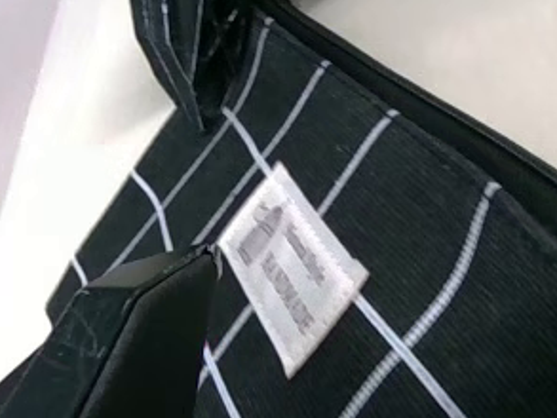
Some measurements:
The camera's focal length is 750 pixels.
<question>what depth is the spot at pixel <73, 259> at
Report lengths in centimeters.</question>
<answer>about 26.2 centimeters</answer>
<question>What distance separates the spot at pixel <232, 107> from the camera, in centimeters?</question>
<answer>about 21.0 centimeters</answer>
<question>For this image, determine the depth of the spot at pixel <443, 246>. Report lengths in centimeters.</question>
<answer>about 12.7 centimeters</answer>
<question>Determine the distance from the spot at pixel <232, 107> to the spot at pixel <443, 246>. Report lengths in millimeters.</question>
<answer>about 98 millimeters</answer>
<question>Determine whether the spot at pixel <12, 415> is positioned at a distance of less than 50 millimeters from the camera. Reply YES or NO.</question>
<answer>NO</answer>
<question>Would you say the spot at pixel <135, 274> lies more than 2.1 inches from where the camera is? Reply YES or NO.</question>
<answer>YES</answer>
